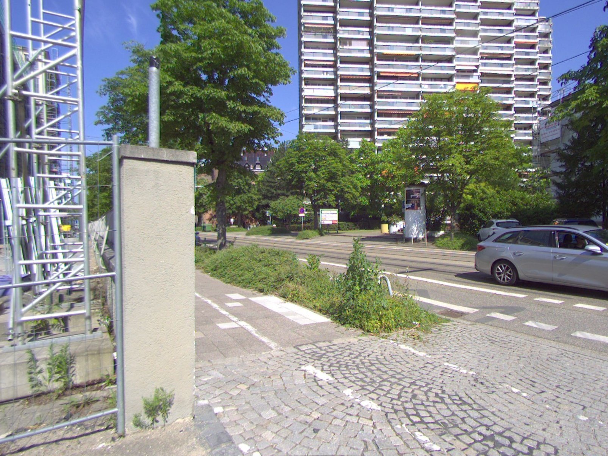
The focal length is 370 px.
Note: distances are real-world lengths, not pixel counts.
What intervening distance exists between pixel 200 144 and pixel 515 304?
11.1 m

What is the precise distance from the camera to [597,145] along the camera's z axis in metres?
16.5

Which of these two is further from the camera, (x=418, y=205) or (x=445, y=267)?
(x=418, y=205)

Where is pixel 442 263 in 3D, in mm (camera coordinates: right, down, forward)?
(4779, 1177, 12695)

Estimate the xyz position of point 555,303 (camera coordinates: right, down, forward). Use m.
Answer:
(4.83, 1.39, 6.92)

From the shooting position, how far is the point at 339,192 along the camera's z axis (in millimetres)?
39151

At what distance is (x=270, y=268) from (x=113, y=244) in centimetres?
692

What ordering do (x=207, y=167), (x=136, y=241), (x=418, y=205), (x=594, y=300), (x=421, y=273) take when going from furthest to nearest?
(x=418, y=205) > (x=207, y=167) > (x=421, y=273) > (x=594, y=300) > (x=136, y=241)

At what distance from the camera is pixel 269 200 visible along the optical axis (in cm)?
5820

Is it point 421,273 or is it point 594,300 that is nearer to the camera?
point 594,300

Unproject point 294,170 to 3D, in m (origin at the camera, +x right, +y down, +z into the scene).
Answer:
(-0.94, -5.70, 38.60)

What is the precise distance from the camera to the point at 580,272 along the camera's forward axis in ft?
24.7

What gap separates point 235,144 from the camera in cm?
1389

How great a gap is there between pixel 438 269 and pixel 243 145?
27.1ft

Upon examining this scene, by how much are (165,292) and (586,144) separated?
22710 mm

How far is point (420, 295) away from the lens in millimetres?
8143

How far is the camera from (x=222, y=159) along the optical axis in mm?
14271

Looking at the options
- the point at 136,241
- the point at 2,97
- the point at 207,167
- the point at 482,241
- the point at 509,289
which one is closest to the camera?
the point at 136,241

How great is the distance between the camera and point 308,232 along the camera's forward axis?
37.1 metres

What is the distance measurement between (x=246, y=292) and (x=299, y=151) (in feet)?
108

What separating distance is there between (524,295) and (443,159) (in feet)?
52.2

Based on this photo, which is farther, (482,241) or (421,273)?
(421,273)

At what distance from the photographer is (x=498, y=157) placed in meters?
22.4
